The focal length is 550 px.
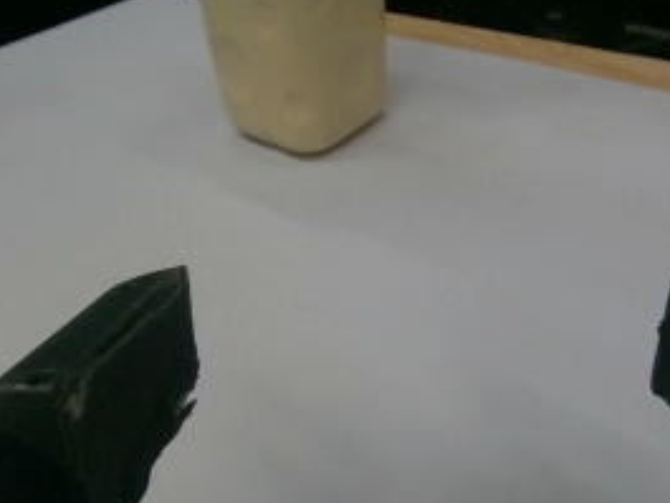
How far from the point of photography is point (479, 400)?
193mm

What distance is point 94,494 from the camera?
0.067 m

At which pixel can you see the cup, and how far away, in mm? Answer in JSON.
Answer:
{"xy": [294, 46], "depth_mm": 280}

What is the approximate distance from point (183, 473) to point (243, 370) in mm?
45

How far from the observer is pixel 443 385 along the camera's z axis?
0.200 m

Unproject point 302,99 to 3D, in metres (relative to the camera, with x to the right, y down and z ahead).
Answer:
(-0.017, -0.081, 0.300)

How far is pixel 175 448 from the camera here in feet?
0.638

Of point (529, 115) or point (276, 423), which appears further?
point (529, 115)

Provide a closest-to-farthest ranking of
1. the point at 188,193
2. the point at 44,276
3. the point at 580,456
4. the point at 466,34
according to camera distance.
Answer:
the point at 580,456 → the point at 44,276 → the point at 188,193 → the point at 466,34

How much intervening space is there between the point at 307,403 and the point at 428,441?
0.152ft

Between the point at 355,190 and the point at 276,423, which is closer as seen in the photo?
the point at 276,423

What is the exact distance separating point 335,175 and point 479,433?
0.571 ft

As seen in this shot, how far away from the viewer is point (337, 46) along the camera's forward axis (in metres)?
0.293

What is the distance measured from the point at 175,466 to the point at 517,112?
283 mm

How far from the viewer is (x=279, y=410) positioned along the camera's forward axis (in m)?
0.201

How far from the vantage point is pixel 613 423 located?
0.180 m

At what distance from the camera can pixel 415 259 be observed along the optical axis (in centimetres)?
25.4

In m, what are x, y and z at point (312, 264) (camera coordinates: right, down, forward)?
(-0.010, 0.006, 0.259)
